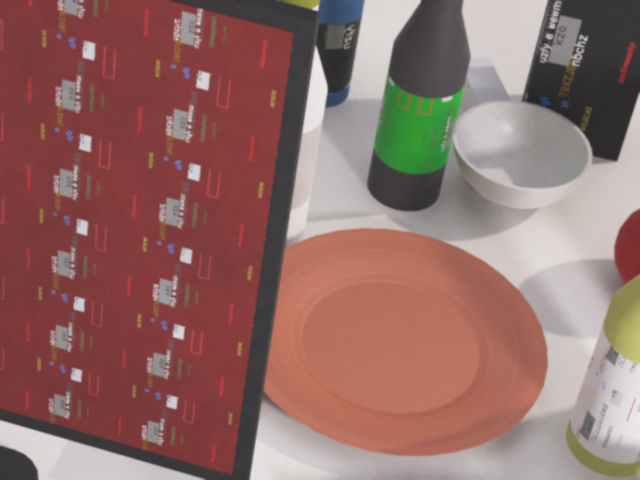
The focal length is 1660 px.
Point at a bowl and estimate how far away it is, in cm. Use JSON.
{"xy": [520, 153], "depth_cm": 138.9}
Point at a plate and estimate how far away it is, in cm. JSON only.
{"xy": [401, 343], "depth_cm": 121.4}
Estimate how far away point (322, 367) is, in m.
1.186
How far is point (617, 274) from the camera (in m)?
1.305
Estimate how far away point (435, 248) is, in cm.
128.0
